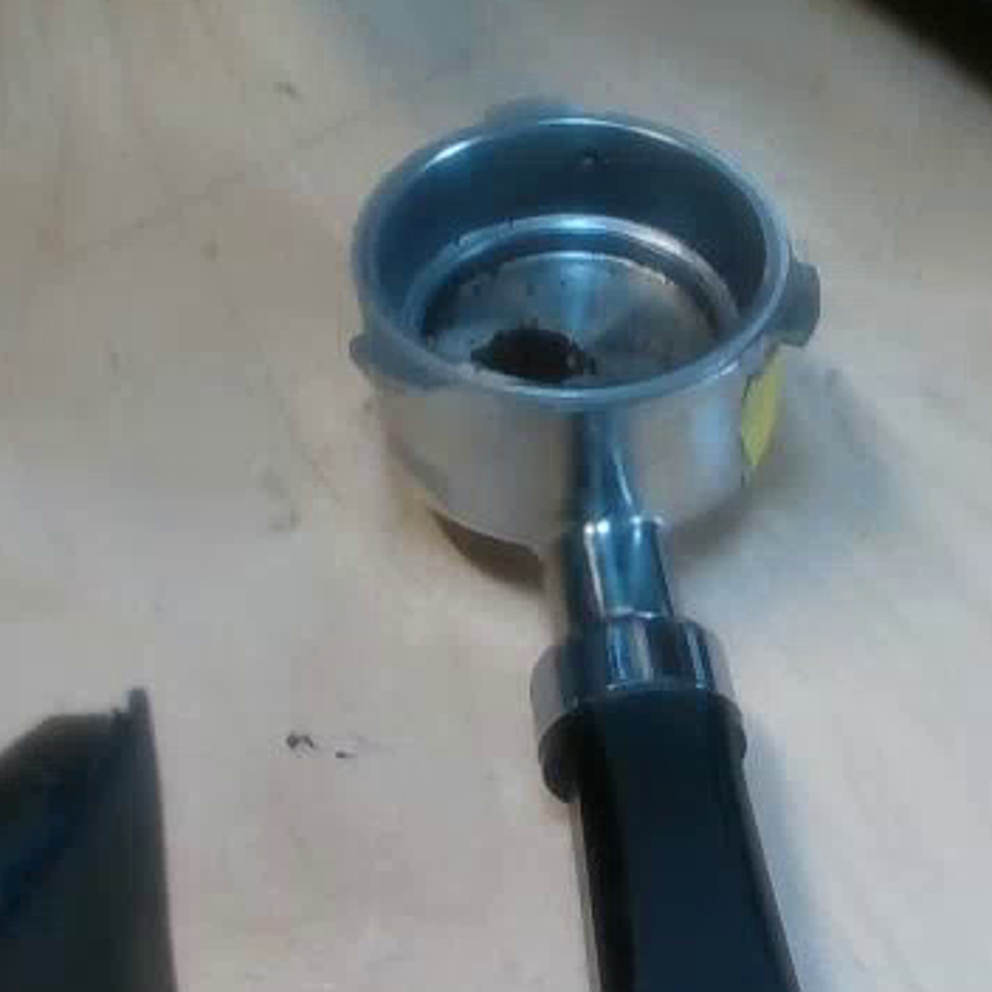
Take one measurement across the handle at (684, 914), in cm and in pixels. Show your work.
True span: about 2.0 cm
Edge pixels: (596, 932), (770, 897)
Apparent span = sqrt((770 - 596)^2 + (932 - 897)^2) = 177 px
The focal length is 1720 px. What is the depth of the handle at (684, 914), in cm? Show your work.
Depth = focal length * true span / apparent span = 1720 * 2.0 / 177 = 19.4 cm
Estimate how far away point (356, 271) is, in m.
0.229
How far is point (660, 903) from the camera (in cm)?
19.2
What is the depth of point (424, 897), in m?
0.220
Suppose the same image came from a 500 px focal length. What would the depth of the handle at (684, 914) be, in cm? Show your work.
Depth = focal length * true span / apparent span = 500 * 2.0 / 177 = 5.6 cm
